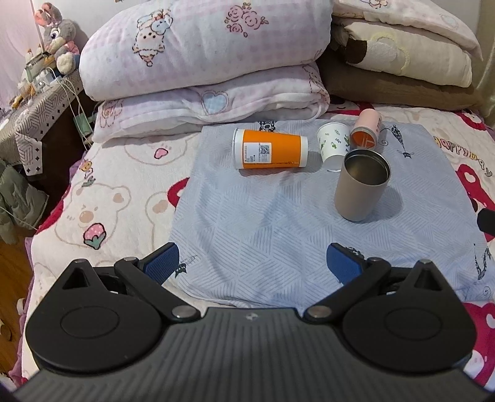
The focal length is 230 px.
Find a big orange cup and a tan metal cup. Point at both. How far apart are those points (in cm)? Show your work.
Big orange cup: pixel (255, 150), depth ~ 40.5 cm
Tan metal cup: pixel (365, 173), depth ~ 33.1 cm
Gap across the image ~ 17.8 cm
Depth gap = 40.5 - 33.1 = 7.4 cm
Total distance = sqrt(gap across the image**2 + depth gap**2) = sqrt(17.8**2 + 7.4**2) = 19.3 cm
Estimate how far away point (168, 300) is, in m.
0.07
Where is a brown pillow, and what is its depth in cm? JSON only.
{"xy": [355, 84], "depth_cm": 54.7}
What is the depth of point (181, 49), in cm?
40.1
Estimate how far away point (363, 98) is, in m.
0.58
